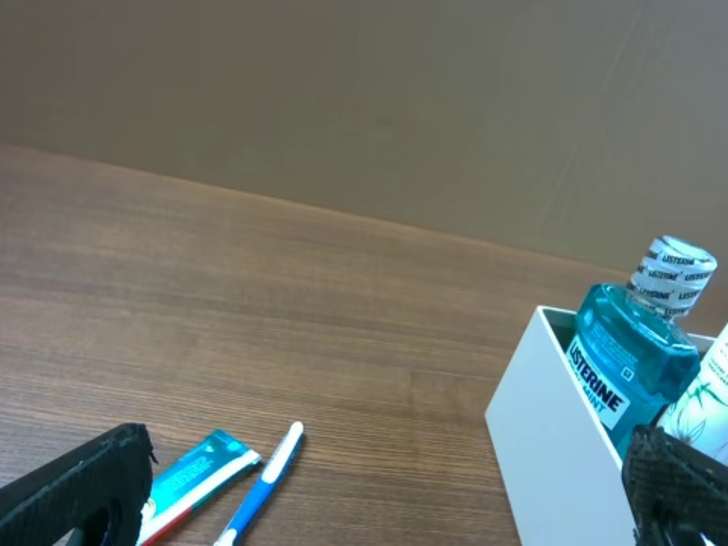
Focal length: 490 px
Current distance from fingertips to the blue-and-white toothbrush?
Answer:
About 0.206m straight-line.
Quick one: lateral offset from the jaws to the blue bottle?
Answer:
Just about 0.127m right.
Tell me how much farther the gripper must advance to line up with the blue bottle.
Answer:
It's 0.139m.
